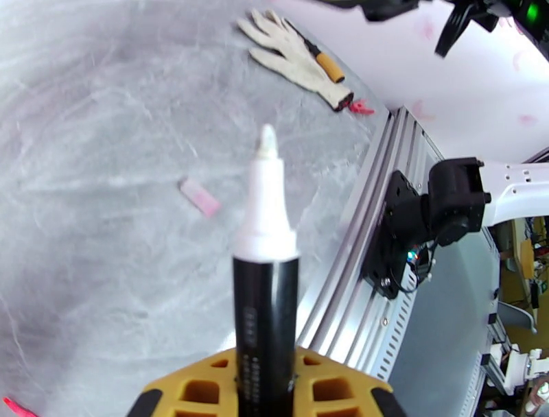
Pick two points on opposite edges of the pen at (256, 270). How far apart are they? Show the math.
Actual size ≈ 1.3 cm
Endpoints: (233, 270), (298, 270)
Apparent size = 298 - 233 = 65 px
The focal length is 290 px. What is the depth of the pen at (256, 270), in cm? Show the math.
Distance from the camera = focal length × actual size / apparent size = 290 × 1.3 / 65 = 5.8 cm
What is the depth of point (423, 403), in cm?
32.5
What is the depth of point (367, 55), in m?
0.480
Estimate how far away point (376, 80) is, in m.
0.514
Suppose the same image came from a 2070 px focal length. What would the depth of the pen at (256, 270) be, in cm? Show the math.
Distance from the camera = focal length × actual size / apparent size = 2070 × 1.3 / 65 = 41.4 cm
